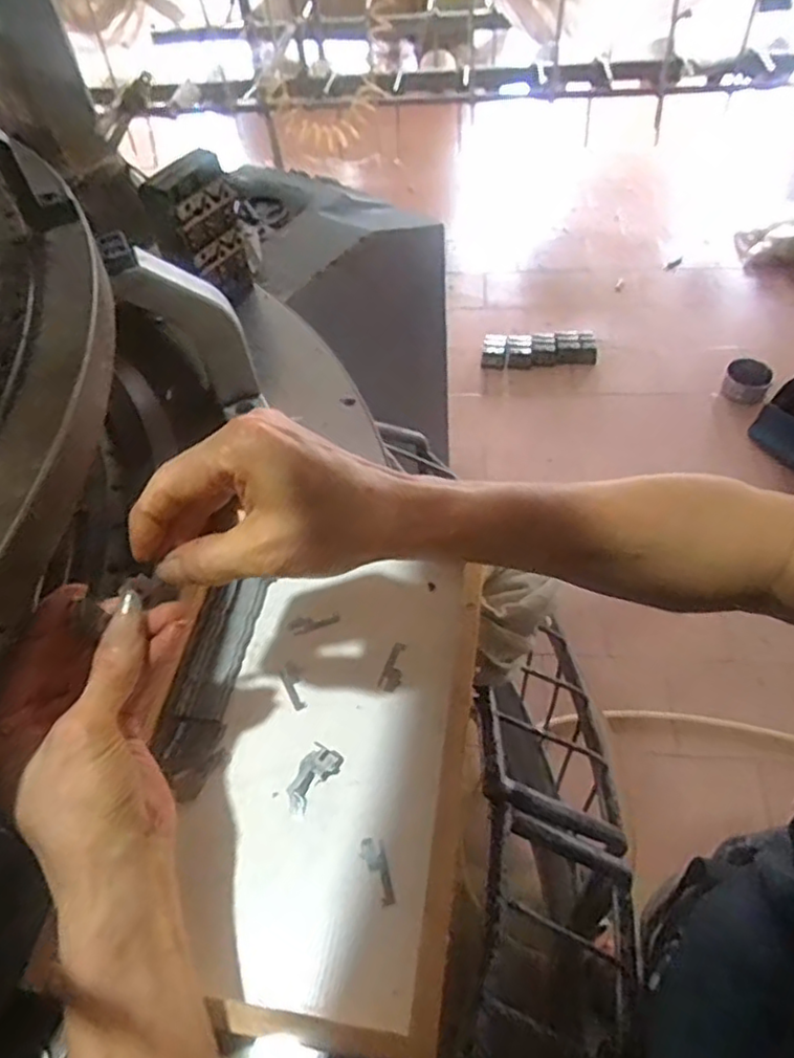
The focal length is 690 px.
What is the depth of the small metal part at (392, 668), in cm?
44.4
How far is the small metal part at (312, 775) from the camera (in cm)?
39.9
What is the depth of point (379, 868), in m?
0.369
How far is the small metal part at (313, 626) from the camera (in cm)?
46.8
